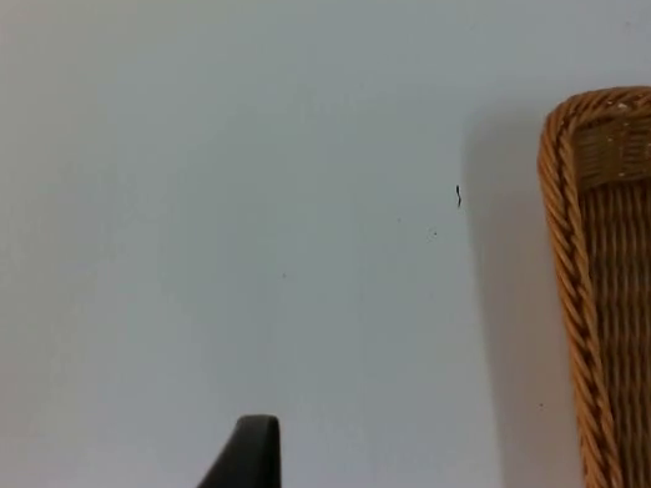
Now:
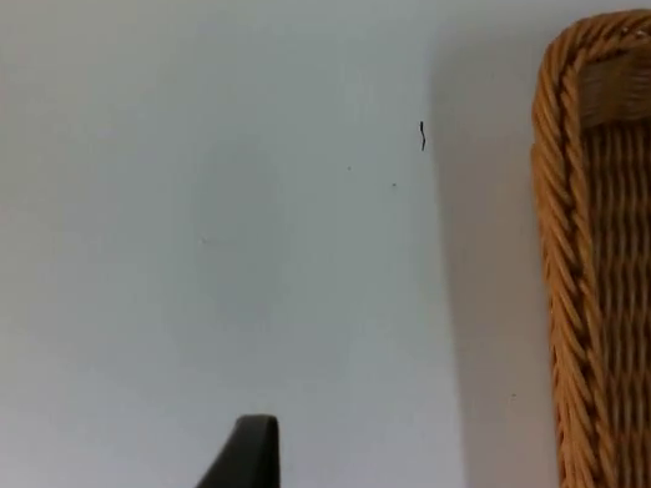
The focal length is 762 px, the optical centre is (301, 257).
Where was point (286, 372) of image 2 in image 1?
[345, 377]
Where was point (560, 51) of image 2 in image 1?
[557, 119]
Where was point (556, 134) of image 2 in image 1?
[556, 178]
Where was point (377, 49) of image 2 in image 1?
[419, 130]
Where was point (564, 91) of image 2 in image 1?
[561, 147]
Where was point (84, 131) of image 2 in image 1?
[192, 190]
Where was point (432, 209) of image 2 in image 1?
[465, 250]
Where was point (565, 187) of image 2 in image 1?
[565, 218]
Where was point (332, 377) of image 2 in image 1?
[384, 382]
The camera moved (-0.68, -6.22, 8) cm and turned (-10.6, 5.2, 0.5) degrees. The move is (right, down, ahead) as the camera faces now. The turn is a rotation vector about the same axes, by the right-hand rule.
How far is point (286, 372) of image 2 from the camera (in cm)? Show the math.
Match in image 1: (345, 377)
Lens distortion: small
Without the rotation = (345, 377) rotated by (10.6, -5.2, -0.5) degrees = (276, 235)
Shift in y = 235 - 372 = -137 px
Pixels from centre = 235 - 257 = -22 px
Depth = (focal length * move down - pixels from centre * move ahead) / shift = (762 * (-6.22) - (-22) * 8) / (-137) = (-4739.64 - (-176)) / (-137) = -4563.64 / (-137) = 33.3 cm
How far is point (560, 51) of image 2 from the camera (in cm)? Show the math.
Match in image 1: (557, 119)
Lens distortion: small
Without the rotation = (557, 119) rotated by (10.6, -5.2, -0.5) degrees = (491, -30)
Shift in y = -30 - 51 = -81 px
Pixels from centre = -30 - 257 = -287 px
Depth = (focal length * move down - pixels from centre * move ahead) / shift = (762 * (-6.22) - (-287) * 8) / (-81) = (-4739.64 - (-2296)) / (-81) = -2443.64 / (-81) = 30.2 cm
